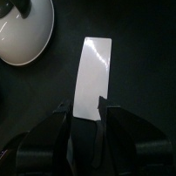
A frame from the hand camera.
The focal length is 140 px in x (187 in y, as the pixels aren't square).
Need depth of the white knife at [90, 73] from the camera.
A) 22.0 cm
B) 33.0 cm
A
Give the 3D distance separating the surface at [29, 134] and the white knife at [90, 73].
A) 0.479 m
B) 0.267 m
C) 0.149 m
C
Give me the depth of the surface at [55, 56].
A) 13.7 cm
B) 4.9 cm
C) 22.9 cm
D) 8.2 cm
C
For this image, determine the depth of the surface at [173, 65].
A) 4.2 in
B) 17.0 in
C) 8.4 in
C
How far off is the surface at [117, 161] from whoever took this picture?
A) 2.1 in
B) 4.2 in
B
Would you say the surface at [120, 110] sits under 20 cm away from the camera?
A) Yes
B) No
A
